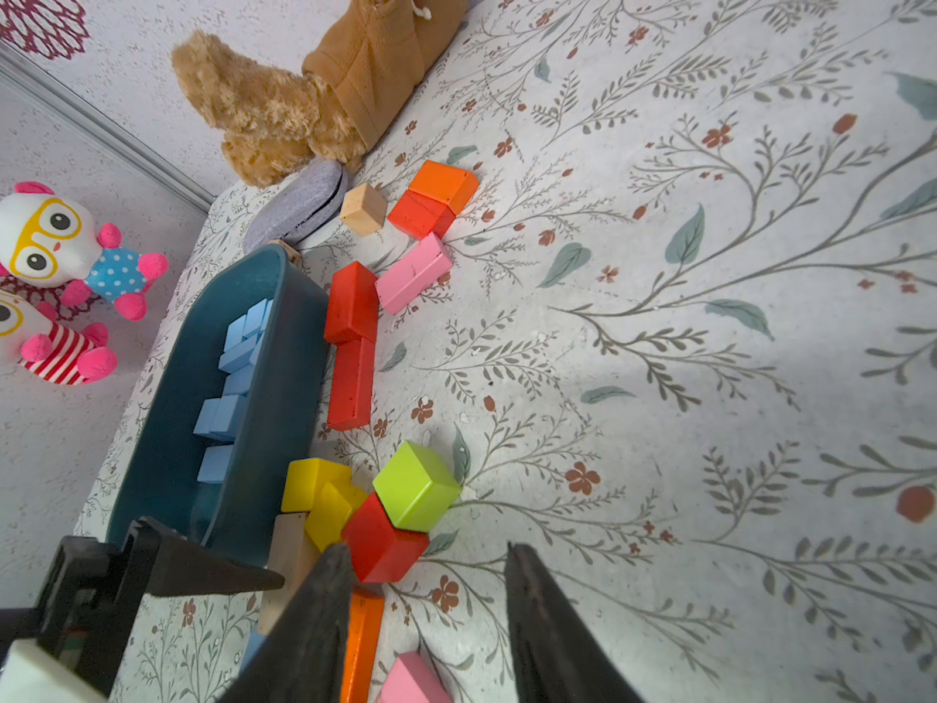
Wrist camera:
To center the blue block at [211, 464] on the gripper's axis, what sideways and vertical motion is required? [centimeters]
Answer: Left 19cm / down 15cm
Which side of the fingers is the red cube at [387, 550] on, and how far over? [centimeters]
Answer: Left 2cm
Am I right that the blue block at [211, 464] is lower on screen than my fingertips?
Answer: No
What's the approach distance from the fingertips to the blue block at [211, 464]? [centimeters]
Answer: Around 19cm
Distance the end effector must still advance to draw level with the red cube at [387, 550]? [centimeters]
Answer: Around 7cm
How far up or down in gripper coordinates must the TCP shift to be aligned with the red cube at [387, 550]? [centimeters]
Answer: Down 9cm
